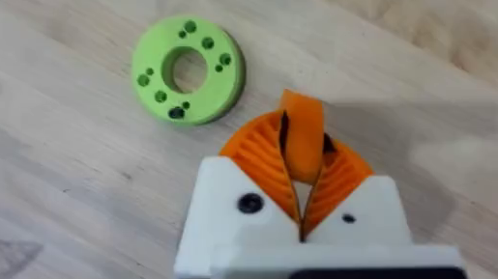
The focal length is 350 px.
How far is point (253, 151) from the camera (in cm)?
16.8
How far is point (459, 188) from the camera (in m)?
0.294
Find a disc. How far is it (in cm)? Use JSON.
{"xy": [188, 69], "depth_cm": 30.1}
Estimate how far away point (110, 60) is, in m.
0.305
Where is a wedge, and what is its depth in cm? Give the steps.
Location: (302, 134)
Edge pixels: (279, 137), (324, 137)
Size in the image = 324 - 279 = 45 px
Real size: about 2.3 cm
Distance = focal length * real size / size in the image = 350 * 2.3 / 45 = 17.9 cm
